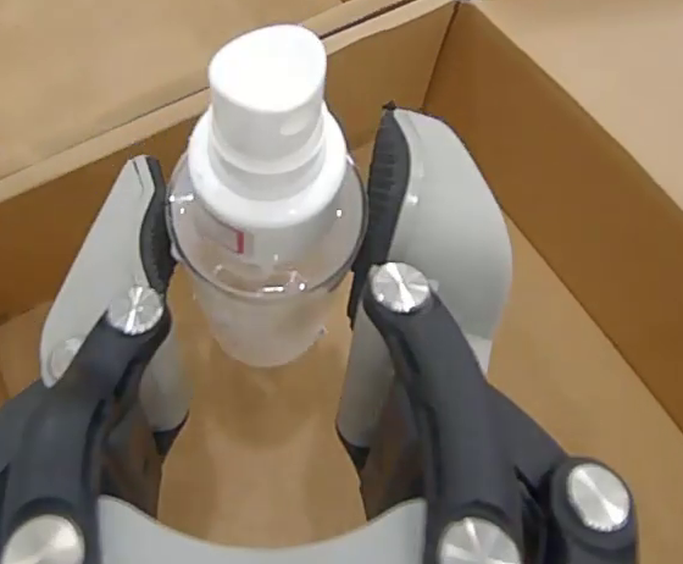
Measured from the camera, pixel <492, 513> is 7.0 centimeters away.
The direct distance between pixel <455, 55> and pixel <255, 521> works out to 18.0 centimeters.
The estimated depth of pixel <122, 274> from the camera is 9.8 centimeters.
